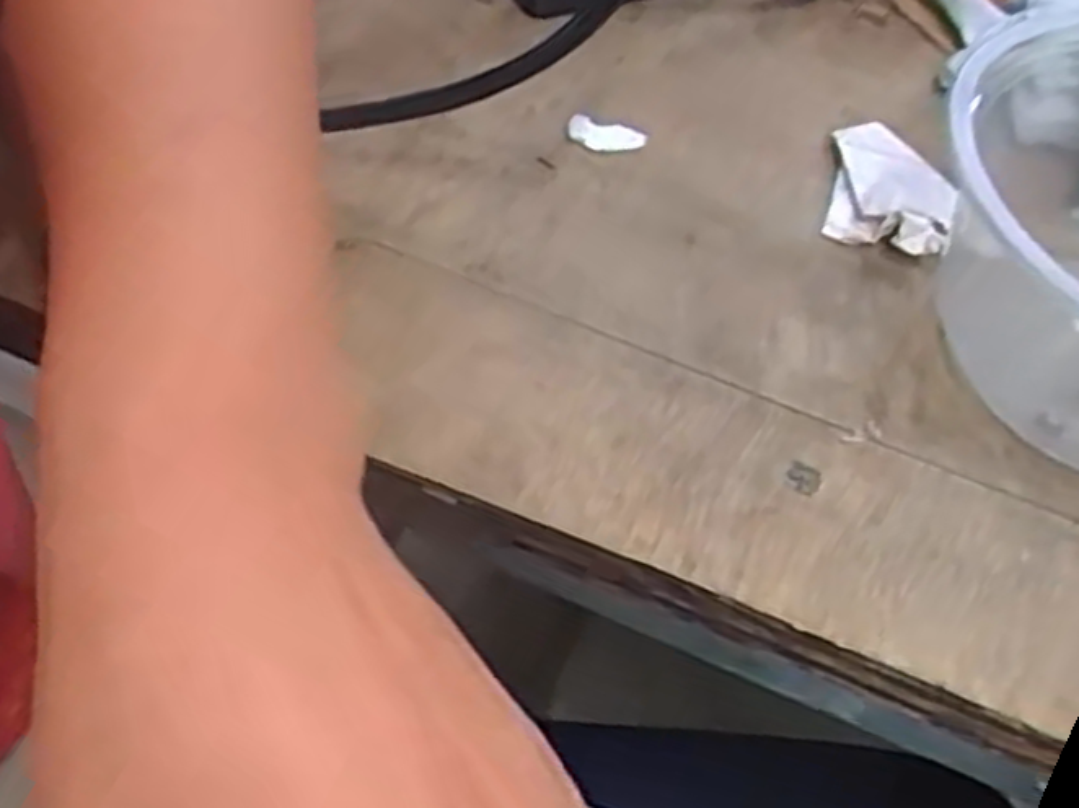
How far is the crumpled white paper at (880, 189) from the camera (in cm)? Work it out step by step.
Opposite edges: (831, 192), (957, 192)
Physical size ≈ 3.2 cm
Size in pixels = 957 - 831 = 126 px
Focal length ≈ 1130 px
Distance = focal length * physical size / size in pixels = 1130 * 3.2 / 126 = 28.7 cm
